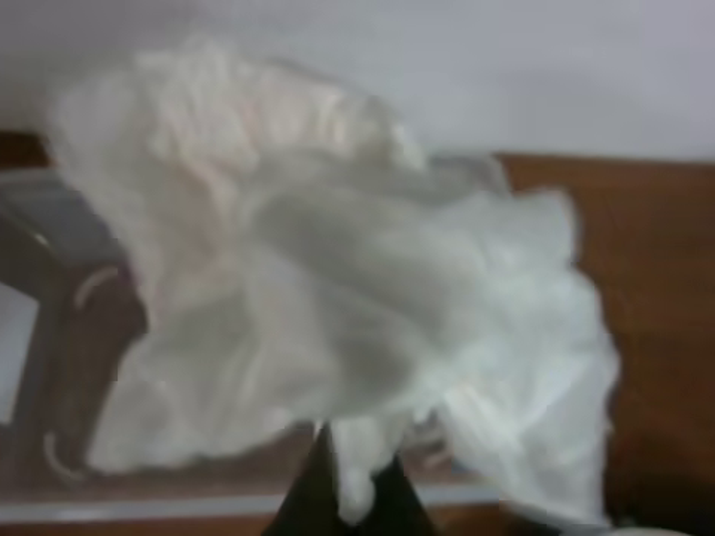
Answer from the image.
Q1. depth from camera for the point at (273, 474)
I need it in inches. Leave out the unit.
A1. 12.3

Q2. Estimate the distance from the camera to the point at (8, 390). I need it in inches. Leave out the unit.
A2. 13.4

Q3. I want to know how far the point at (589, 100) is from the camera. I need it in inches. Leave out the unit.
A3. 14.1

Q4. Which is further off, the point at (42, 213) or the point at (332, 501)?
A4. point at (42, 213)

